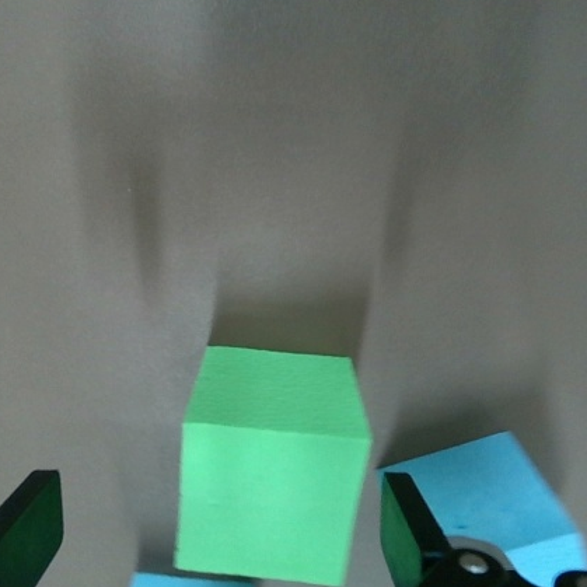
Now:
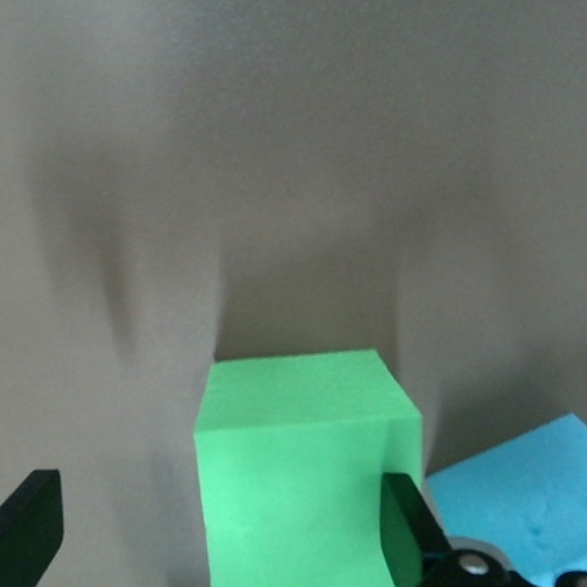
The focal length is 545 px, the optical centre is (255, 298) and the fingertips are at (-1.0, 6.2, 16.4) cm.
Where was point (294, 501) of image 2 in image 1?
[258, 488]
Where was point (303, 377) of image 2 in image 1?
[282, 378]
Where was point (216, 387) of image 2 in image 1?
[207, 375]
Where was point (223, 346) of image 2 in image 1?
[218, 334]
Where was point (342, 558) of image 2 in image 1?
[287, 535]
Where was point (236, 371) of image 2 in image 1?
[226, 360]
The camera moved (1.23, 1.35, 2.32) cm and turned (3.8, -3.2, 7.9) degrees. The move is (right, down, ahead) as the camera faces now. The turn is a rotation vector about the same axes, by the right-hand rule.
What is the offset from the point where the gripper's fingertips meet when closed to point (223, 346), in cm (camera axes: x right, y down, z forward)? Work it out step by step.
Same point in image 1: (218, 334)
Lens distortion: small
With the camera's turn undone = (218, 334) rotated by (-3.8, 3.2, -7.9) degrees = (256, 373)
Shift in x = 256 - 223 = 33 px
Pixels from centre = 256 - 255 = 1 px
Depth = (focal length × move right - pixels from centre × move ahead) / shift = (545 × 1.23 - 1 × 2.32) / 33 = (670.35 - 2.32) / 33 = 668.03 / 33 = 20.2 cm
Right of the camera = (x - centre x) × depth / focal length = (223 - 255) × 20.2 / 545 = -1.2 cm
Down from the camera = (y - centre y) × depth / focal length = (346 - 298) × 20.2 / 545 = 1.8 cm
Offset = (right, down, depth) - fingertips = (-1.2, 1.8, 20.2) - (-1.0, 6.2, 16.4) = (-0.2, -4.4, 3.8) cm
Would the fingertips close on that exact spot? no
